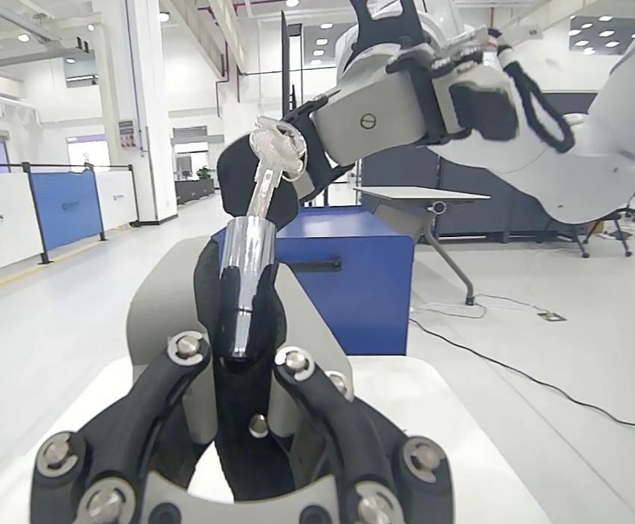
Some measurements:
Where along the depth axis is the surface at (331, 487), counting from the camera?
Looks like 0.06 m.
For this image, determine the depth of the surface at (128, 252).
Around 4.10 m.
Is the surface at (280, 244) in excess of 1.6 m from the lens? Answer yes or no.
no
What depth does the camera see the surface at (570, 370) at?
Maybe 1.86 m.
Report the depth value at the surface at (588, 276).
Estimated at 3.32 m.
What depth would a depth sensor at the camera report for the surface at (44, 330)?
Looks like 1.99 m.
